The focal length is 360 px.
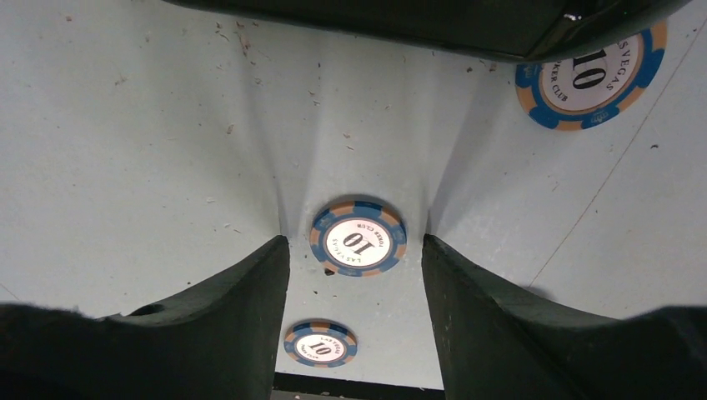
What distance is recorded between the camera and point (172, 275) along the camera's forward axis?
0.551ft

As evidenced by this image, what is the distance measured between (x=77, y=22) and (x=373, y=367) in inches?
8.15

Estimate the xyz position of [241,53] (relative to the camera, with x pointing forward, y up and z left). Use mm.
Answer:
(108, 45, 35)

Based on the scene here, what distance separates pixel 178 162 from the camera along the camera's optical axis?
131 millimetres

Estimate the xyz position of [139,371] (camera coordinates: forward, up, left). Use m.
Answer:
(0.051, -0.024, 0.031)

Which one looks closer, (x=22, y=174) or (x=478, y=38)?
(x=478, y=38)

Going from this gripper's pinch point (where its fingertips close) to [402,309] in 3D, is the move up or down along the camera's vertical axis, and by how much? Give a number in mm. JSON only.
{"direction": "down", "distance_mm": 37}

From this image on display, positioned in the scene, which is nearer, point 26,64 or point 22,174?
point 26,64

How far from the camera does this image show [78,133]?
12.5 cm

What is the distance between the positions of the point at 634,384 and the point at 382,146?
0.316 ft

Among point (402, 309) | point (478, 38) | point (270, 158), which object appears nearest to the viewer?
point (478, 38)

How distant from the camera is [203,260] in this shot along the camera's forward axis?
0.530 ft

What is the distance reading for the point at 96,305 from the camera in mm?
184

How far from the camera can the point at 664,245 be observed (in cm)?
14.7

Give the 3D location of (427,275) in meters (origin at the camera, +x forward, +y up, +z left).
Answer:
(0.134, -0.028, -0.026)

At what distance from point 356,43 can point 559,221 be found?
104mm

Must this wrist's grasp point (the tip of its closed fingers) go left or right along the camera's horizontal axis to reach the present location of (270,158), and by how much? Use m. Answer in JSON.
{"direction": "left", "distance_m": 0.030}

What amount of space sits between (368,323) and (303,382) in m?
0.076

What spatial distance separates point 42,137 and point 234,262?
8.4 centimetres

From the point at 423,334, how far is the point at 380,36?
15.3 cm

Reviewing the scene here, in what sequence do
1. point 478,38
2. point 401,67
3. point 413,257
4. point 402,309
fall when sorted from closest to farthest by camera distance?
point 478,38 → point 401,67 → point 413,257 → point 402,309

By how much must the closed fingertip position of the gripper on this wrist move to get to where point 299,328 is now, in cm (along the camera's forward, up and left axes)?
(3.7, -4.9, 2.9)

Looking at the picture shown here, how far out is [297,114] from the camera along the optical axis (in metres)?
0.119

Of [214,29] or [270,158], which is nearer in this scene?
[214,29]

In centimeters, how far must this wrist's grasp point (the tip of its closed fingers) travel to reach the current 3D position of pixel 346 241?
0.4

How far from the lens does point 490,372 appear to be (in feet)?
0.235

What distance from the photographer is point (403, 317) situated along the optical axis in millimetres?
182
